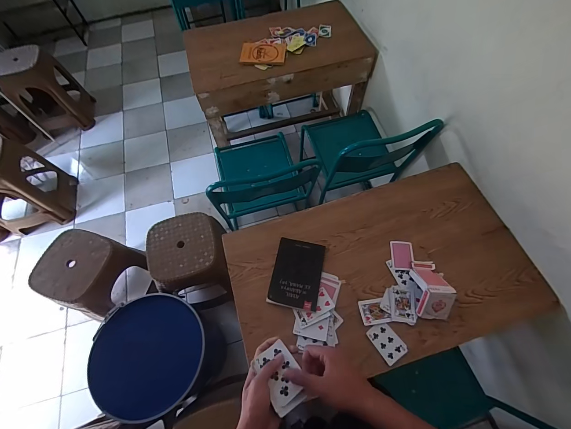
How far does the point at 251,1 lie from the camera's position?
1938 mm

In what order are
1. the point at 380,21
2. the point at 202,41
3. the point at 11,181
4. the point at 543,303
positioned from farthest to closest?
the point at 11,181, the point at 202,41, the point at 380,21, the point at 543,303

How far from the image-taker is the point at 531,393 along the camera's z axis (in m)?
0.90

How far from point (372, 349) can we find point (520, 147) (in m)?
0.64

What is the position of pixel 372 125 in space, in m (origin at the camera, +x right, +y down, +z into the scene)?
(0.423, -0.432, 1.331)

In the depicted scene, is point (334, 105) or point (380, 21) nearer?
point (380, 21)

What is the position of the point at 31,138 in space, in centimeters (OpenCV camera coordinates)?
(-184.2, -54.8, 198.5)

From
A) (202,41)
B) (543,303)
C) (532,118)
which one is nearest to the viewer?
(532,118)

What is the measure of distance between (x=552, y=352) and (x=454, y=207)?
1.549 feet

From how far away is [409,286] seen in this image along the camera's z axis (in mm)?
743

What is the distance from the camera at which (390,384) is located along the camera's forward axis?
0.86m

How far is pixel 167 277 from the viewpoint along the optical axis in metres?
1.03

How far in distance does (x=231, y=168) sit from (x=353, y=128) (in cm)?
62.6

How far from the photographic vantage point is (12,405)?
50.40 inches

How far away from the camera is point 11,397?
1.28 m

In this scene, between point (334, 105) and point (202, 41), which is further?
point (334, 105)

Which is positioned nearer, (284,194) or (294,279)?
(294,279)

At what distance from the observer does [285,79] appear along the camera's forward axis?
3.850ft

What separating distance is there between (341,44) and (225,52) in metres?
0.52

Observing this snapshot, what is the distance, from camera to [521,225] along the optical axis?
30.53 inches

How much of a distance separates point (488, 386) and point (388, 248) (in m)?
0.84

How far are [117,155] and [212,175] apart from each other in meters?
0.71

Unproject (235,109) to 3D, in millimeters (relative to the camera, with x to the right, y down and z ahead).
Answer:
(-219, -458, 1198)
